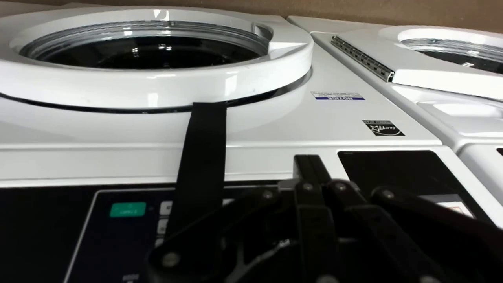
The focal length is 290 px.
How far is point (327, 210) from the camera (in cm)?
10.2
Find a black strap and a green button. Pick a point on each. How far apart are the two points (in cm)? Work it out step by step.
Black strap: pixel (198, 197), depth ≈ 21.6 cm
Green button: pixel (124, 209), depth ≈ 20.7 cm
Gap in the image plane ≈ 5.2 cm
Depth gap = 21.6 - 20.7 = 0.9 cm
Total distance = √(gap in the image plane² + depth gap²) = √(5.2² + 0.9²) = 5.3 cm
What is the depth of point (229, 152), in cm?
26.4
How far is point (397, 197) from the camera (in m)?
0.12
